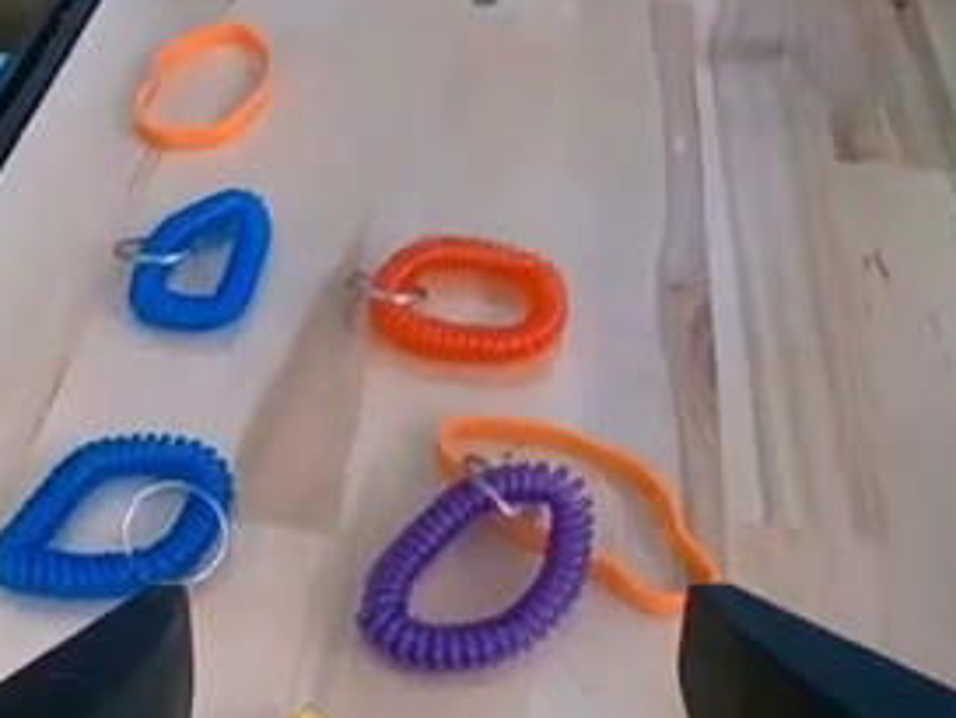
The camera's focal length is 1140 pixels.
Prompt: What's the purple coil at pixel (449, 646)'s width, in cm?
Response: about 4.0 centimetres

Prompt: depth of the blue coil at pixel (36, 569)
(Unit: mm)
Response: about 260 millimetres

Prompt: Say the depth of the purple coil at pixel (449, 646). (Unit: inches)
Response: about 9.7 inches

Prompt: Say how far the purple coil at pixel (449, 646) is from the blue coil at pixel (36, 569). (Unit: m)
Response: about 0.096 metres

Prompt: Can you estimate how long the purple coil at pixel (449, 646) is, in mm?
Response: about 60 millimetres

